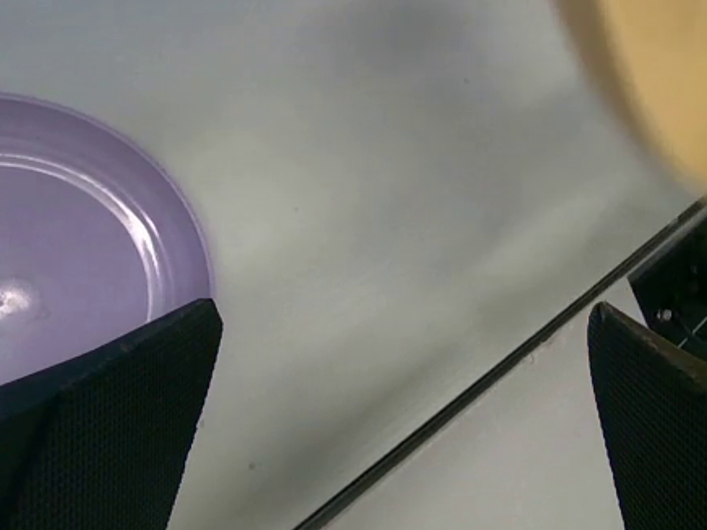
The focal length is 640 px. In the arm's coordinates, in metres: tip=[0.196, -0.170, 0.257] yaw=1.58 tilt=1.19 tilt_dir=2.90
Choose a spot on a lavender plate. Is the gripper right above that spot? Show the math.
Lavender plate: at (52, 240)
Spot straight below the gripper: (185, 356)
Offset right in the image ~ -0.071 m
Offset up in the image ~ 0.055 m
Image right, in the arm's axes = (cos(yaw), sin(yaw)) = (cos(1.58), sin(1.58)) = (-0.009, 1.000)
Image up, in the arm's axes = (-sin(yaw), cos(yaw)) = (-1.000, -0.009)
Move = offset right * image right + offset up * image up = -0.071 * (-0.009, 1.000) + 0.055 * (-1.000, -0.009) = (-0.054, -0.071) m
Target = tip + move = (0.196, -0.170) + (-0.054, -0.071) = (0.142, -0.241) m
Length of the move = sqrt((-0.054)**2 + (-0.071)**2) = 0.089 m
Lined up (within 0.02 m)? 0.089 >= 0.02, so no
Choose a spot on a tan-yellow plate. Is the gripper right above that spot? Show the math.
Tan-yellow plate: at (693, 21)
Spot straight below the gripper: (185, 356)
Offset right in the image ~ 0.104 m
Offset up in the image ~ 0.104 m
Image right, in the arm's axes = (cos(yaw), sin(yaw)) = (cos(1.58), sin(1.58)) = (-0.009, 1.000)
Image up, in the arm's axes = (-sin(yaw), cos(yaw)) = (-1.000, -0.009)
Move = offset right * image right + offset up * image up = 0.104 * (-0.009, 1.000) + 0.104 * (-1.000, -0.009) = (-0.105, 0.103) m
Target = tip + move = (0.196, -0.170) + (-0.105, 0.103) = (0.091, -0.067) m
Length of the move = sqrt((-0.105)**2 + 0.103**2) = 0.147 m
Lined up (within 0.02 m)? 0.147 >= 0.02, so no
